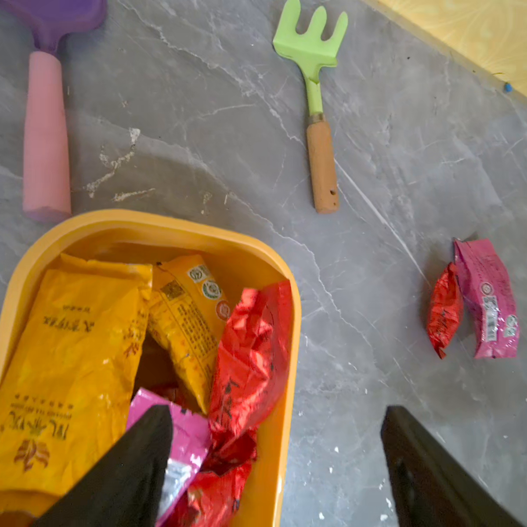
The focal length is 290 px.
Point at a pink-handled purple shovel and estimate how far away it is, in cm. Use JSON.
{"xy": [44, 138], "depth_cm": 19.0}
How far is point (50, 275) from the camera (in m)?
0.155
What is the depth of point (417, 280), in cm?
34.8
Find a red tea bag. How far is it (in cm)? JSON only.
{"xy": [444, 314], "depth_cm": 31.5}
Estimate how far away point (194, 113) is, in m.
0.250
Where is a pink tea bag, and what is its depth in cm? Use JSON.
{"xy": [488, 296], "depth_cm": 34.4}
